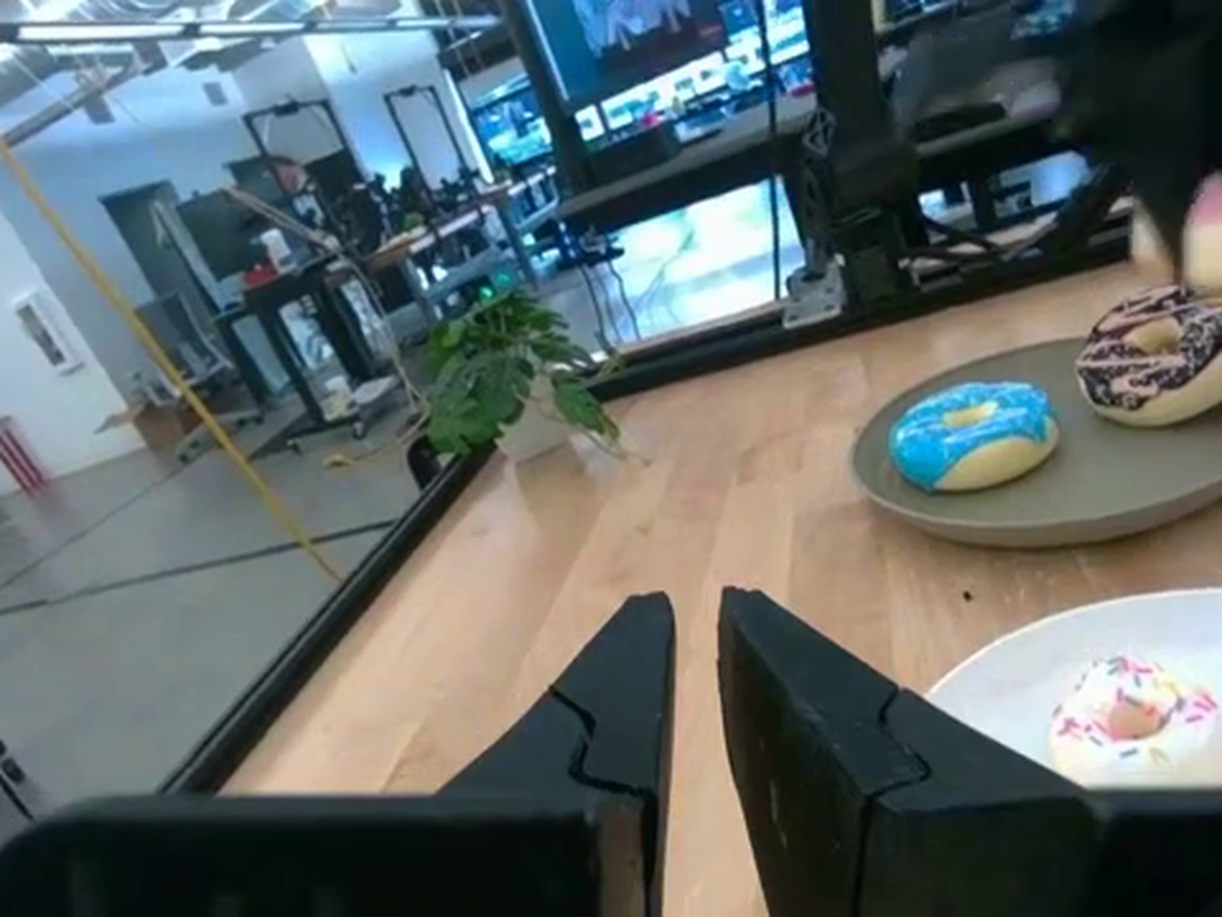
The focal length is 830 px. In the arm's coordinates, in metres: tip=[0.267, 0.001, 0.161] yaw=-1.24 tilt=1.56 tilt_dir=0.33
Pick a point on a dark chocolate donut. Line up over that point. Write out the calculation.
Dark chocolate donut: at (1167, 355)
Spot straight below the gripper: below the image
Gap right in the image ≈ 0.233 m
Gap up in the image ≈ 0.291 m
Image right, in the arm's axes = (cos(yaw), sin(yaw)) = (cos(-1.24), sin(-1.24)) = (0.325, -0.946)
Image up, in the arm's axes = (-sin(yaw), cos(yaw)) = (0.946, 0.325)
Move = gap right × image right + gap up × image up = 0.233 × (0.325, -0.946) + 0.291 × (0.946, 0.325) = (0.351, -0.126) m
New position = tip + move = (0.267, 0.001) + (0.351, -0.126) = (0.618, -0.125) m
Distance to move = √(0.351² + (-0.126)²) = 0.373 m
Lined up to begin with (within 0.02 m)? 0.373 ≥ 0.02, so no
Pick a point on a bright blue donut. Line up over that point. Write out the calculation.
Bright blue donut: at (973, 436)
Spot straight below the gripper: below the image
Gap right in the image ≈ 0.135 m
Gap up in the image ≈ 0.285 m
Image right, in the arm's axes = (cos(yaw), sin(yaw)) = (cos(-1.24), sin(-1.24)) = (0.325, -0.946)
Image up, in the arm's axes = (-sin(yaw), cos(yaw)) = (0.946, 0.325)
Move = gap right × image right + gap up × image up = 0.135 × (0.325, -0.946) + 0.285 × (0.946, 0.325) = (0.313, -0.035) m
New position = tip + move = (0.267, 0.001) + (0.313, -0.035) = (0.580, -0.034) m
Distance to move = √(0.313² + (-0.035)²) = 0.315 m
Lined up to begin with (within 0.02 m)? 0.315 ≥ 0.02, so no
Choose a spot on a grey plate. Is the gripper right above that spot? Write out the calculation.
Grey plate: at (1065, 485)
Spot straight below the gripper: below the image
Gap right in the image ≈ 0.163 m
Gap up in the image ≈ 0.261 m
Image right, in the arm's axes = (cos(yaw), sin(yaw)) = (cos(-1.24), sin(-1.24)) = (0.325, -0.946)
Image up, in the arm's axes = (-sin(yaw), cos(yaw)) = (0.946, 0.325)
Move = gap right × image right + gap up × image up = 0.163 × (0.325, -0.946) + 0.261 × (0.946, 0.325) = (0.300, -0.069) m
New position = tip + move = (0.267, 0.001) + (0.300, -0.069) = (0.567, -0.068) m
Distance to move = √(0.300² + (-0.069)²) = 0.308 m
Lined up (within 0.02 m)? 0.308 ≥ 0.02, so no
